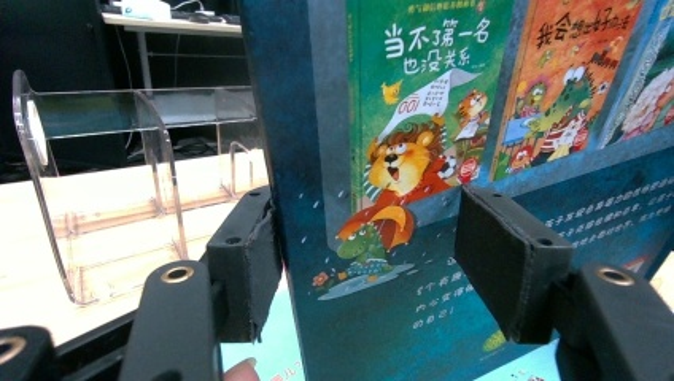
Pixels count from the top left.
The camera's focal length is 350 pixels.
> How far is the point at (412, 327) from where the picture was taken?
It's 14.4 cm away.
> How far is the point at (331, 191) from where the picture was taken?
It's 8.6 cm away.
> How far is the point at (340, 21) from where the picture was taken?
It's 6.8 cm away.
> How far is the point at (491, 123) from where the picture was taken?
It's 9.7 cm away.
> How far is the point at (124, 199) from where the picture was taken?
It's 38.5 cm away.
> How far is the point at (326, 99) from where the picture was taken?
It's 7.5 cm away.
